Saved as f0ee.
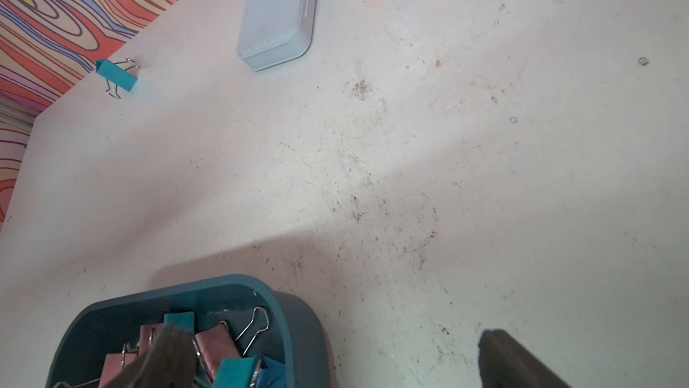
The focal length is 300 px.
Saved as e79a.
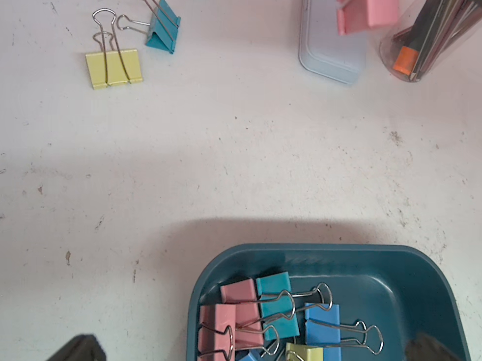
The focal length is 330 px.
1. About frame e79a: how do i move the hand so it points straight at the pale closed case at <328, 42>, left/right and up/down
10.5 centimeters to the right and 3.1 centimeters up
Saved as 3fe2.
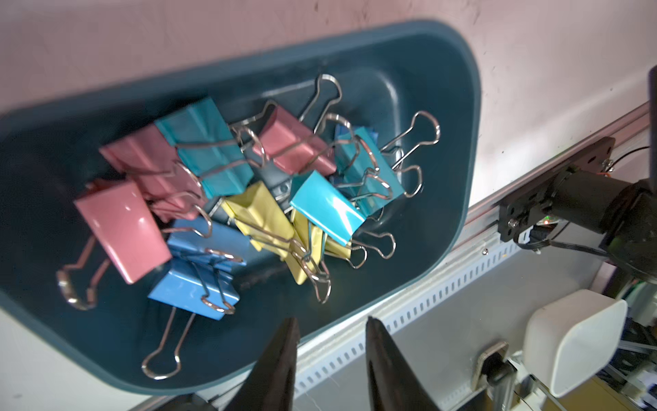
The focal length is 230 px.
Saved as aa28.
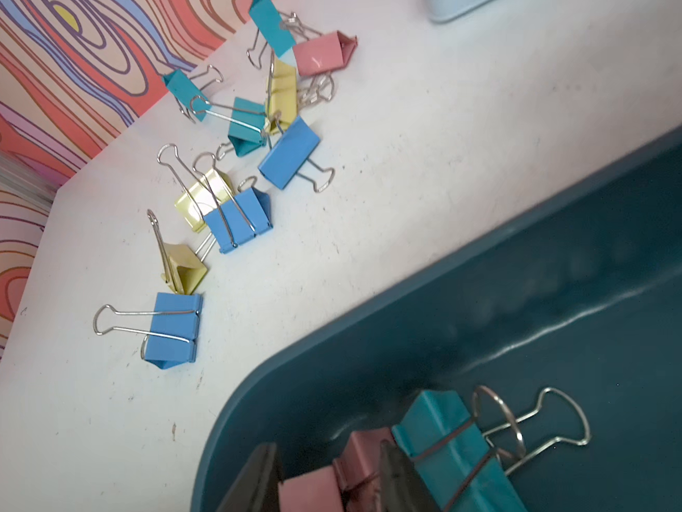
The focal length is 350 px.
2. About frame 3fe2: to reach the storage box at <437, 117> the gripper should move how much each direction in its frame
7.7 centimeters to the right, 6.4 centimeters up and 10.8 centimeters forward
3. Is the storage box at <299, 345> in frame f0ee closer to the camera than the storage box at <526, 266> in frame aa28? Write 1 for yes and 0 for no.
0
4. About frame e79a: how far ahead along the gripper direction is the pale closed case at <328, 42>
Around 39.3 centimeters
